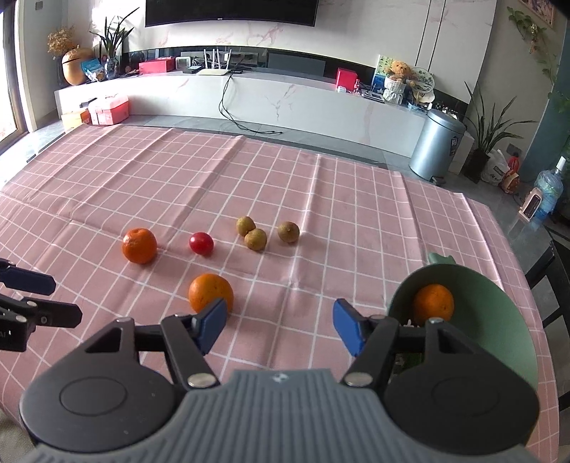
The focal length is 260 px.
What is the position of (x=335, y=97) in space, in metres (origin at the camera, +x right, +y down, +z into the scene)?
(0.333, -0.864, 1.441)

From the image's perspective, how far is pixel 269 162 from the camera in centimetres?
49.0

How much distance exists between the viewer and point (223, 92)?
4.954ft

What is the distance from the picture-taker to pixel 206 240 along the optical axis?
0.306 m

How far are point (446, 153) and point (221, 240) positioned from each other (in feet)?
4.834

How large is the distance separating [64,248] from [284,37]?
1797mm

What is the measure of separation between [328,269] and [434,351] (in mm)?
261

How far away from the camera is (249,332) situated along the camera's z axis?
0.255 meters

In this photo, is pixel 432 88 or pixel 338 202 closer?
pixel 338 202

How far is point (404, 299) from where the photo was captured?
231 millimetres

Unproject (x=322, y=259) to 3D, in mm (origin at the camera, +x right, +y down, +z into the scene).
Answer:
(52, 24, 334)

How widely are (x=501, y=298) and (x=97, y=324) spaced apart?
446 mm

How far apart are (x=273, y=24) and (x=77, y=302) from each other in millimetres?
1873

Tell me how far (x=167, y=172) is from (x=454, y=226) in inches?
21.07

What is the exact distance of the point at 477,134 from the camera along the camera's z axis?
1.453 metres

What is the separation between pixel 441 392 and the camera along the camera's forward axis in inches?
1.85

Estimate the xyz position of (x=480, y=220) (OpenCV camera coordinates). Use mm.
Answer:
(429, -41, 456)

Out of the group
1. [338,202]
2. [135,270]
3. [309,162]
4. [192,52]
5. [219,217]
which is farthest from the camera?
[192,52]

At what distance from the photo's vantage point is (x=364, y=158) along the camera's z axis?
1.479 m

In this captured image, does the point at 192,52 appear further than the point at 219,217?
Yes

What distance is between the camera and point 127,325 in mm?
74

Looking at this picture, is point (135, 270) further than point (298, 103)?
No

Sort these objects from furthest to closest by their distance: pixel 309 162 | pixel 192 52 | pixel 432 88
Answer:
1. pixel 192 52
2. pixel 432 88
3. pixel 309 162
